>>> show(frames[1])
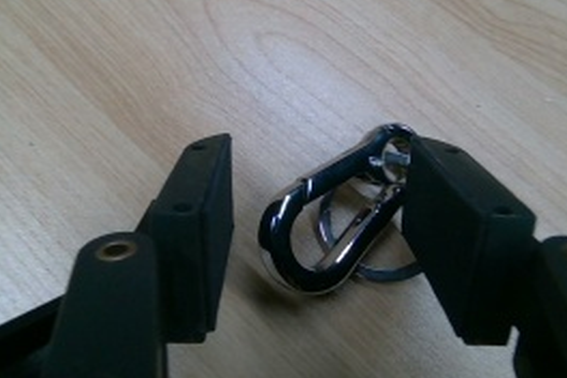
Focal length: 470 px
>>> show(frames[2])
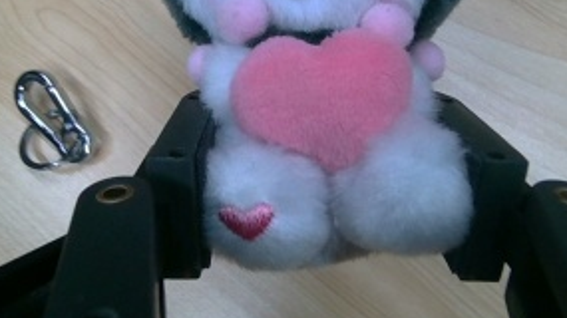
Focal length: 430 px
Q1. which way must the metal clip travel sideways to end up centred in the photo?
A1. Right.

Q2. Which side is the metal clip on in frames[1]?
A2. Right.

